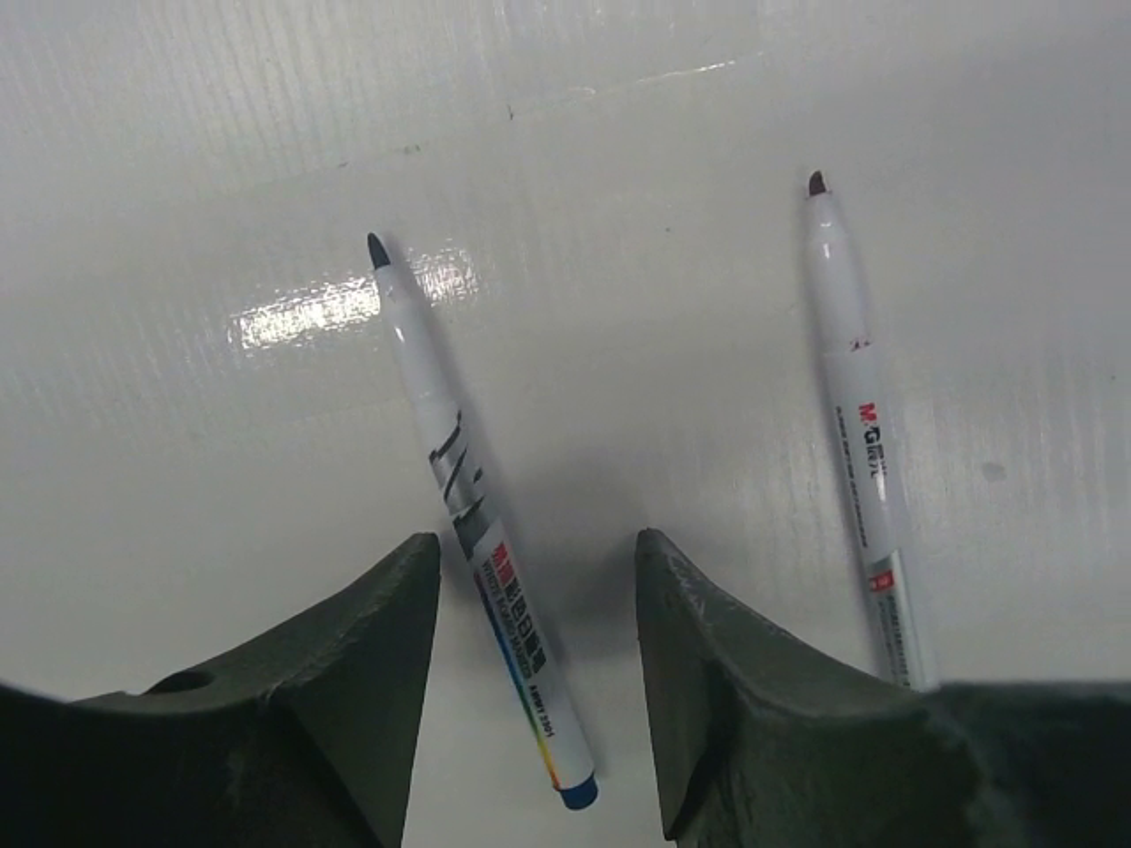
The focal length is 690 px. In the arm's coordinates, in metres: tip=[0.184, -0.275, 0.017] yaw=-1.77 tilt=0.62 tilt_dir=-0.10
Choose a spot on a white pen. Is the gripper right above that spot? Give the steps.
White pen: pixel (442, 424)
Where the gripper would land: (537, 543)
Gap right in the image ≈ -0.020 m
Gap up in the image ≈ 0.027 m
Image right, in the arm's axes = (cos(yaw), sin(yaw)) = (cos(-1.77), sin(-1.77)) = (-0.198, -0.980)
Image up, in the arm's axes = (-sin(yaw), cos(yaw)) = (0.980, -0.198)
Move = gap right × image right + gap up × image up = -0.020 × (-0.198, -0.980) + 0.027 × (0.980, -0.198) = (0.030, 0.014) m
Target = tip + move = (0.184, -0.275) + (0.030, 0.014) = (0.214, -0.261) m
Distance to move = √(0.030² + 0.014²) = 0.033 m
Lined up (within 0.02 m)? 0.033 ≥ 0.02, so no
